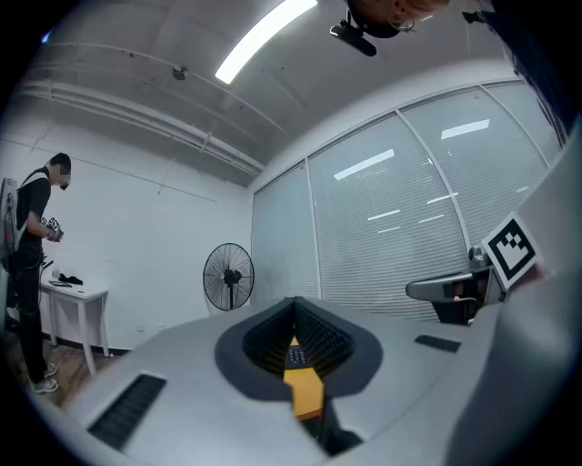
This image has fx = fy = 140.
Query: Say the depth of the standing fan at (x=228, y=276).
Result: 1.41m
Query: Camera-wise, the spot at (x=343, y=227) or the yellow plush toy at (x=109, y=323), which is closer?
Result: not in view
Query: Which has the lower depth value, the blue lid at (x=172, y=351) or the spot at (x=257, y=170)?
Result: not in the image
